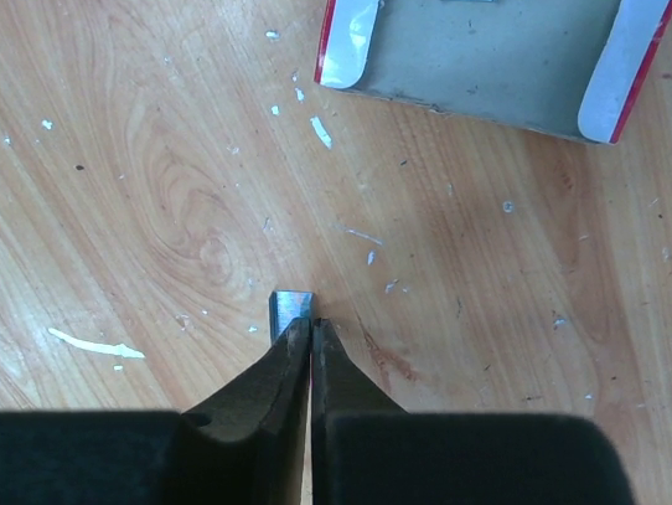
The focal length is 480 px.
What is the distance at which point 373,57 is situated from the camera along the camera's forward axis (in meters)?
0.12

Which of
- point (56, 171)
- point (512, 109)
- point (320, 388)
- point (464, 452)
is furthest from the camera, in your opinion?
point (56, 171)

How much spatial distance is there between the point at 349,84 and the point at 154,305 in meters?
0.09

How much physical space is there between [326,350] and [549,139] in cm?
7.8

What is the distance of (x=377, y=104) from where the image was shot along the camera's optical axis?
0.412 feet

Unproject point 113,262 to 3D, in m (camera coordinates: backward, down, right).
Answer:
(-0.151, 0.003, -0.070)

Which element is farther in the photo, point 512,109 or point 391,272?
point 391,272

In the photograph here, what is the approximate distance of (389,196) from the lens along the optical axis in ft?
0.44

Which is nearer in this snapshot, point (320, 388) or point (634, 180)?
point (320, 388)

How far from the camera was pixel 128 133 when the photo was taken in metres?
0.14

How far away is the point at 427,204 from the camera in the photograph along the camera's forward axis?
0.13 metres

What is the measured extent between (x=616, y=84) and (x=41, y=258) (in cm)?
16.8

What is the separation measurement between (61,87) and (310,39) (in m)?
0.07

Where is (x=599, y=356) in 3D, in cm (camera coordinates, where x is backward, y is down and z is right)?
(-14.5, 3.2, 8.0)

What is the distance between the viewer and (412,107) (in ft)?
0.41

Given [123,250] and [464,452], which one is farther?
[123,250]

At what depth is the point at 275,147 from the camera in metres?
0.13

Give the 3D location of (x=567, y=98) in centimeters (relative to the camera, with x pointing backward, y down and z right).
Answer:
(-11.5, -3.7, 5.5)

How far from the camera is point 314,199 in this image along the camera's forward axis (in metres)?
0.14

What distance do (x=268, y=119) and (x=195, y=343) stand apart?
77mm

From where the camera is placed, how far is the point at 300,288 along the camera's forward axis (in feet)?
0.48

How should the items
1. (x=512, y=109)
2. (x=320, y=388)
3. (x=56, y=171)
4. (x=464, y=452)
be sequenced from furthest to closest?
(x=56, y=171) > (x=512, y=109) > (x=320, y=388) > (x=464, y=452)

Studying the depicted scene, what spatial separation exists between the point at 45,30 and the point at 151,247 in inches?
2.52
